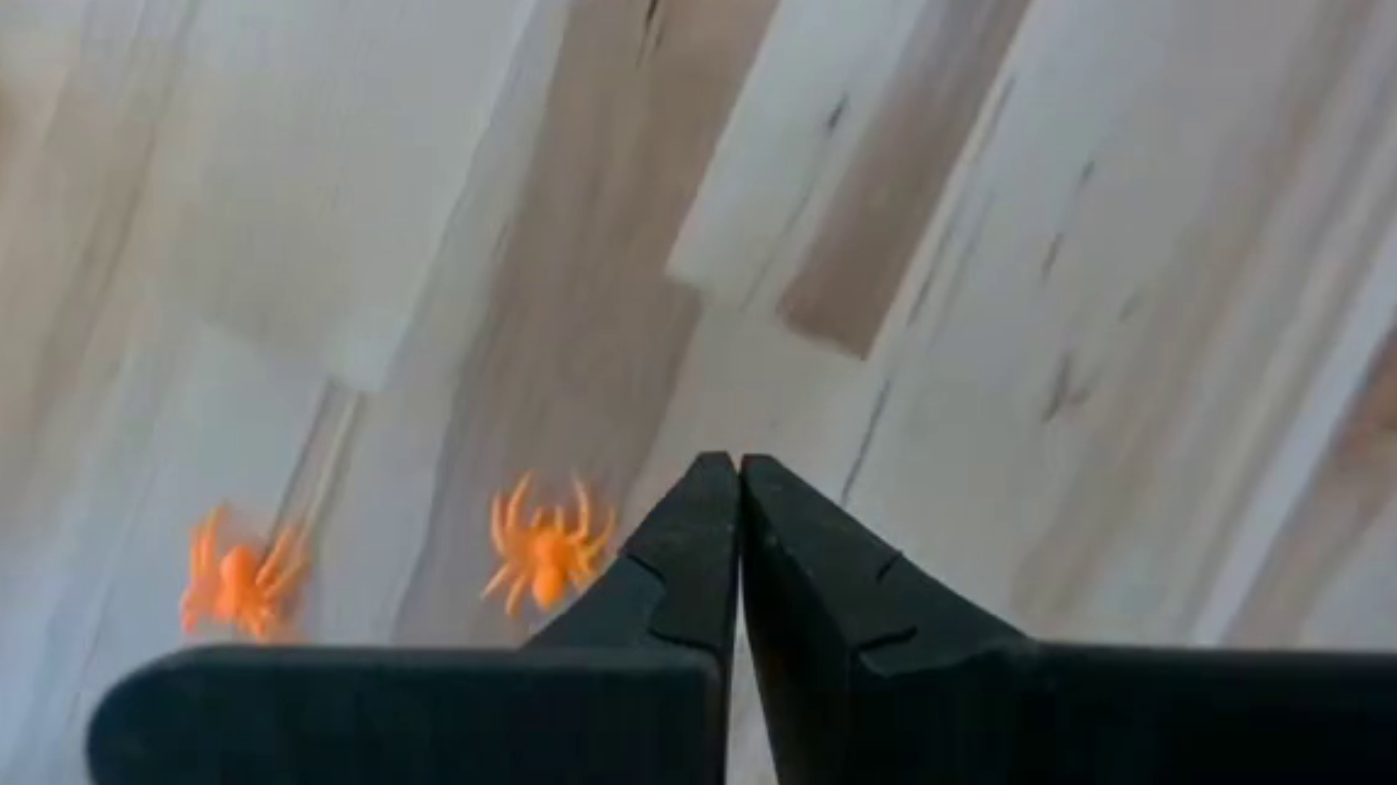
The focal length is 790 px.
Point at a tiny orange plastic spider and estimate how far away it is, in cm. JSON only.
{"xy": [549, 554], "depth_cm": 16.4}
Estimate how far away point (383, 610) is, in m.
0.167
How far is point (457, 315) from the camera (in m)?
0.161
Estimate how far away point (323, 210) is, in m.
0.161
